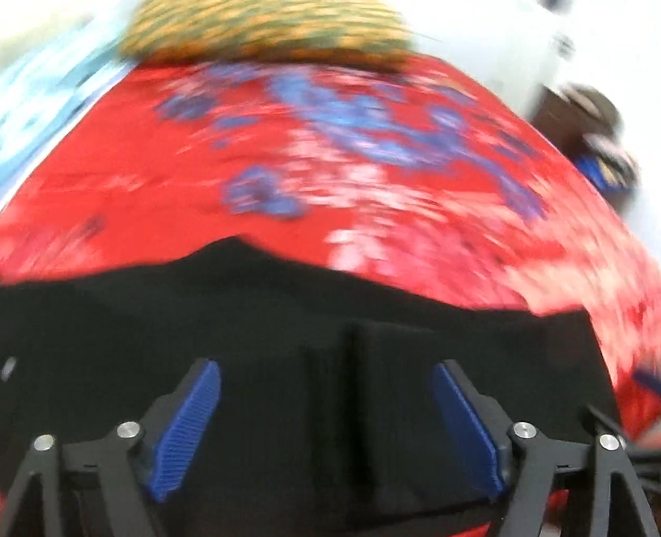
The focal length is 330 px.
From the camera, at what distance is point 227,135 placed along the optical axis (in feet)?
1.523

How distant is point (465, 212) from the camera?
1.388 ft

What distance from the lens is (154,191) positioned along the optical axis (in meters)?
0.354

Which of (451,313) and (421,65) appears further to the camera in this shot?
(421,65)

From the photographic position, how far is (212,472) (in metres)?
0.161

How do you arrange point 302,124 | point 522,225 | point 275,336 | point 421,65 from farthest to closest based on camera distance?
1. point 421,65
2. point 302,124
3. point 522,225
4. point 275,336

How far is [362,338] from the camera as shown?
224mm

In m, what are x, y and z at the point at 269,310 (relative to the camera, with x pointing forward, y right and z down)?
(0.240, -0.046, 0.032)

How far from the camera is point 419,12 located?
1688 mm

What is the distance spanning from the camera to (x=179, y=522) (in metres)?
0.134

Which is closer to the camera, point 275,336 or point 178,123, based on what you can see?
point 275,336

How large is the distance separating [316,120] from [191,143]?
22.3 cm

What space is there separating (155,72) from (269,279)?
0.784m

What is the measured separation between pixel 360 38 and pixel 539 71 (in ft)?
7.510

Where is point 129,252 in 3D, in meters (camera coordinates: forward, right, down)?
(0.282, -0.202, -0.017)

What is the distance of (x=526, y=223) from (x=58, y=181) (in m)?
0.713

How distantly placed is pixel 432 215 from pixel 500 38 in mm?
2986

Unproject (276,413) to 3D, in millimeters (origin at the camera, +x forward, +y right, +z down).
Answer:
(193, -34, 94)

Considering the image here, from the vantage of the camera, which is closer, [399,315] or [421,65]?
[399,315]

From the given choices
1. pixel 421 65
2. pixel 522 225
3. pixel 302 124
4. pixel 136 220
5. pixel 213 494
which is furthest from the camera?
pixel 421 65

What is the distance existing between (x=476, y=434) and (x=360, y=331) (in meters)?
0.155

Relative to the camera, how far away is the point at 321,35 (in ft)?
2.472

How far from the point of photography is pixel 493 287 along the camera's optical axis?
0.327 m
